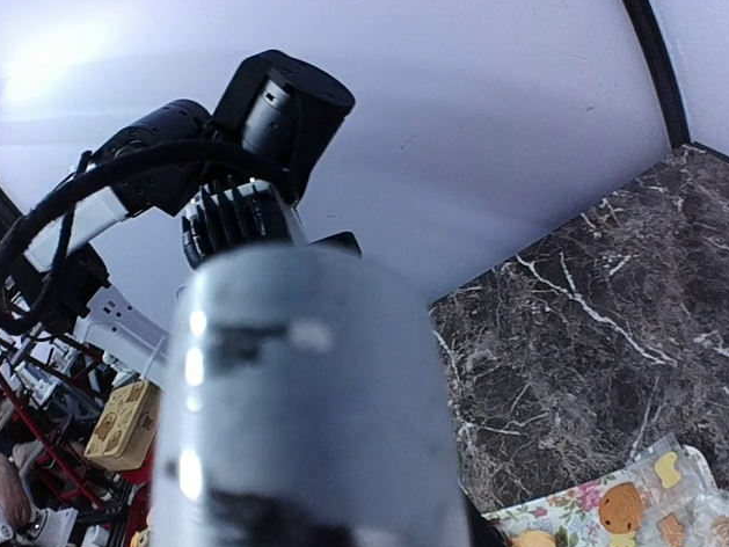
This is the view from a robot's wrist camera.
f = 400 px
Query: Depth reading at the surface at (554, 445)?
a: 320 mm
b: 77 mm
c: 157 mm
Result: a: 320 mm
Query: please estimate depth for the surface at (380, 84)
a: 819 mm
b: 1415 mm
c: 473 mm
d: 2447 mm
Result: c: 473 mm
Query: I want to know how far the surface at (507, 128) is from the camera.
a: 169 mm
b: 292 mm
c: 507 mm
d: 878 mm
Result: c: 507 mm
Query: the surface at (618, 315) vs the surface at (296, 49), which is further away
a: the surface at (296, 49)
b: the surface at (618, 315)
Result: a: the surface at (296, 49)
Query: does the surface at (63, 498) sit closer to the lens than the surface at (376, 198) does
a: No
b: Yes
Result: a: No
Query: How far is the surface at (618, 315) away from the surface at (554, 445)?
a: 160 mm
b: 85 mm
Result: a: 160 mm
